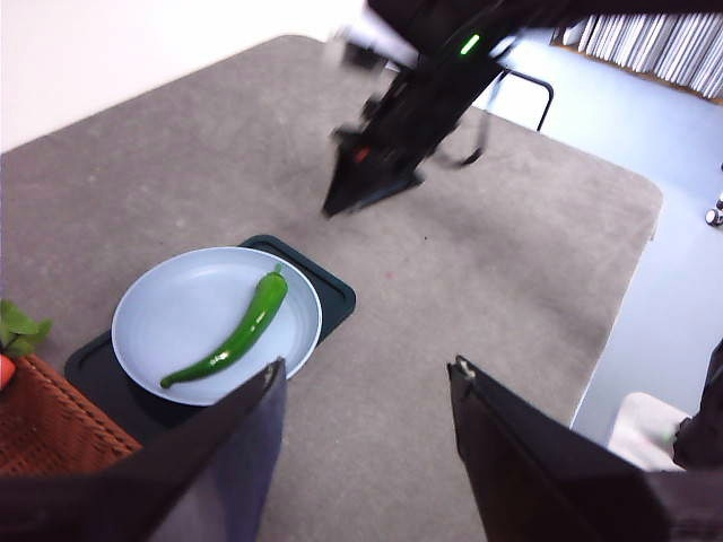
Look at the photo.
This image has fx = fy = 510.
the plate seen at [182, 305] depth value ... 55.8 centimetres
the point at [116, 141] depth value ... 74.5 centimetres
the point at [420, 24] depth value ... 36.7 centimetres
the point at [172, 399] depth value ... 46.8 centimetres
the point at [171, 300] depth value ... 56.0 centimetres
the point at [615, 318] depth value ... 62.8 centimetres
